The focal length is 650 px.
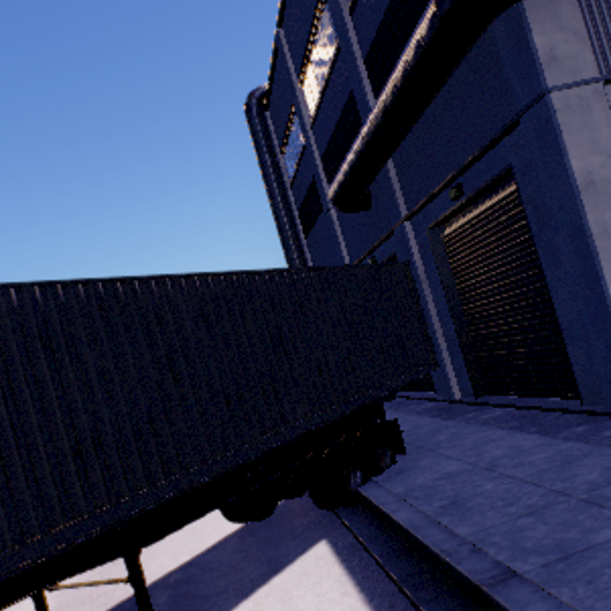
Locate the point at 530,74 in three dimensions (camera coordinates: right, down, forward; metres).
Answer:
(3.49, -3.54, 9.87)

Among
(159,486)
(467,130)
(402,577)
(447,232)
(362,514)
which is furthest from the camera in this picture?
(447,232)

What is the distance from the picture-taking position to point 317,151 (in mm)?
25783

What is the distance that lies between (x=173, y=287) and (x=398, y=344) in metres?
5.78

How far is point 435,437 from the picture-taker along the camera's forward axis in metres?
12.0

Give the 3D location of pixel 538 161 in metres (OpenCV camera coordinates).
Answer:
(3.77, -2.29, 10.24)

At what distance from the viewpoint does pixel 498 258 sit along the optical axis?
1366cm

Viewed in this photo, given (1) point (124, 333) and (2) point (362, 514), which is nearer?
(1) point (124, 333)

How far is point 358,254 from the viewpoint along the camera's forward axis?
78.2ft

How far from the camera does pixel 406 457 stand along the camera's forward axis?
10.9 meters

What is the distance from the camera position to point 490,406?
14717 millimetres

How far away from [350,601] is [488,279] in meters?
9.69

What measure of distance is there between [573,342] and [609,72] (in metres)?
4.40

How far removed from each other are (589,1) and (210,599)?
10.2 m

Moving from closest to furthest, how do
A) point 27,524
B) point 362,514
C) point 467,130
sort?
point 27,524
point 362,514
point 467,130

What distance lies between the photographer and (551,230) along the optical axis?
1077 cm

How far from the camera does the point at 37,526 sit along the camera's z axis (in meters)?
5.67

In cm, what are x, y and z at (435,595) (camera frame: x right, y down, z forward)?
(115, 253, 550)

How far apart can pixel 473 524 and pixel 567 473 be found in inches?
59.8

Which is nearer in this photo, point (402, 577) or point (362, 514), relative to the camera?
point (402, 577)

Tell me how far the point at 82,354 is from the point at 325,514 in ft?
16.1

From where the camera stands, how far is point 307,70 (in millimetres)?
24496

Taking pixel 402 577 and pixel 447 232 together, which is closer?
pixel 402 577
